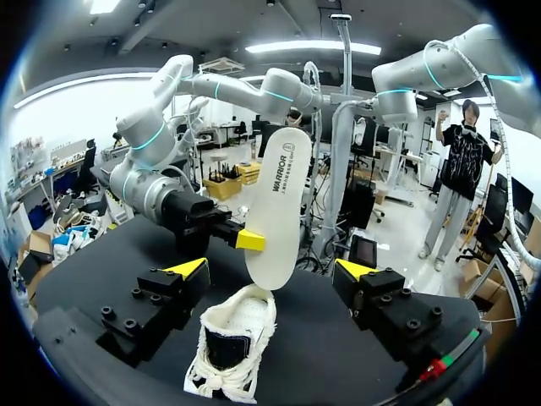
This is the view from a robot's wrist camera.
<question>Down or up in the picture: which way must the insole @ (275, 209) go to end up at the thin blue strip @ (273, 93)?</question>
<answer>up</answer>
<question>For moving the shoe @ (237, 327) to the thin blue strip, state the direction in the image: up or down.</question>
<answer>up</answer>
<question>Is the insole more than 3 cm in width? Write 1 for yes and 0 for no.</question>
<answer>1</answer>
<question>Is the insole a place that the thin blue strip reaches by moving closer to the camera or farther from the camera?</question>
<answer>closer</answer>
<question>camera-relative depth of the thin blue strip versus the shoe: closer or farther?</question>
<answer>farther</answer>
